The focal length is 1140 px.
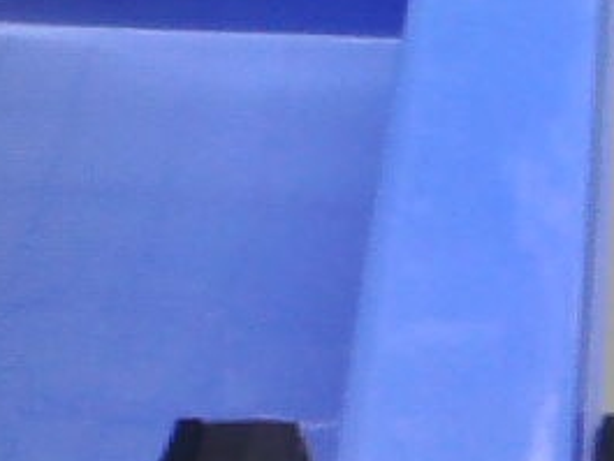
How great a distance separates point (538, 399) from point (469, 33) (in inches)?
1.66

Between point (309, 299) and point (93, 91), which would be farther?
point (93, 91)

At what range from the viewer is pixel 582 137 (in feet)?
0.374

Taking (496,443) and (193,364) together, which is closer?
(496,443)

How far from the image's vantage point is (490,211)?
111 millimetres

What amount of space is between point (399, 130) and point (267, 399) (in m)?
0.173

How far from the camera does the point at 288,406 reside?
279mm

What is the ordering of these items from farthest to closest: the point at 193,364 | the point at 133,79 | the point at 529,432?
the point at 133,79, the point at 193,364, the point at 529,432

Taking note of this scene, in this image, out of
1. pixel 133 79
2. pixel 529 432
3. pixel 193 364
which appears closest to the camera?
pixel 529 432

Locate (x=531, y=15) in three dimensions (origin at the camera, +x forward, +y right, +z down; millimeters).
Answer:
(122, 24, -23)

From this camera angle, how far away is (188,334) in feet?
0.967

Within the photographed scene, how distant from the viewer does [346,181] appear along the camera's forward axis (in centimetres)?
30.4

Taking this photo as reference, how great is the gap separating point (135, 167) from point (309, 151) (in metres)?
0.048

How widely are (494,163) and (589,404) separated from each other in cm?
2.5

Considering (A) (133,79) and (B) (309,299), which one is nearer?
(B) (309,299)

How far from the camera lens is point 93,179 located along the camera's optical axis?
0.321 metres

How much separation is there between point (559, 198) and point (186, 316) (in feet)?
0.645

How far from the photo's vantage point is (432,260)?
109 millimetres

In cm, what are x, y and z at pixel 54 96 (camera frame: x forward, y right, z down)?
(33.8, -7.2, -3.9)

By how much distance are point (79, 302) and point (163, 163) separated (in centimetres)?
4.4

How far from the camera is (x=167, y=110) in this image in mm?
327

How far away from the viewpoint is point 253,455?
0.105 metres

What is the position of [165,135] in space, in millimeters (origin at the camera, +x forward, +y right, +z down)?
(324, -39, -27)
